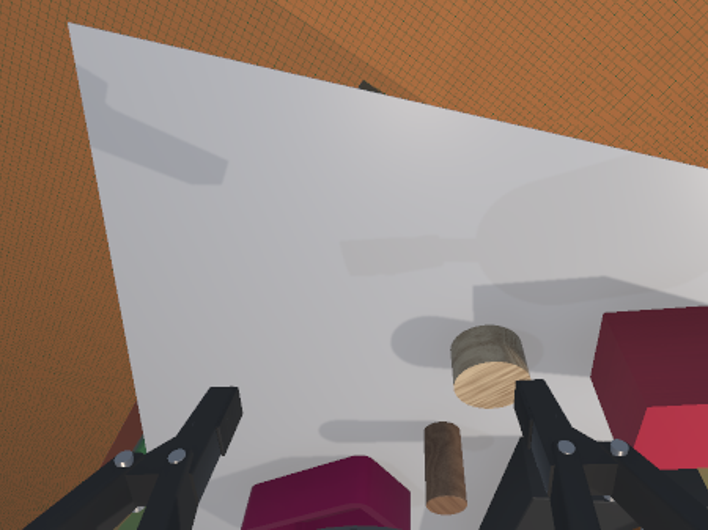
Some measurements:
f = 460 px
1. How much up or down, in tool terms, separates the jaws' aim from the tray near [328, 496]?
down by 0.187m
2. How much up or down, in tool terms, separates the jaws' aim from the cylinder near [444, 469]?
down by 0.134m
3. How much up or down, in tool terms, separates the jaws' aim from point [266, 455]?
down by 0.172m
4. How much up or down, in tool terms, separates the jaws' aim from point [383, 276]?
up by 0.005m
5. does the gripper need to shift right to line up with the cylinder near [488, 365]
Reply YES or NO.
YES
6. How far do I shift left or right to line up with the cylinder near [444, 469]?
right by 0.037m
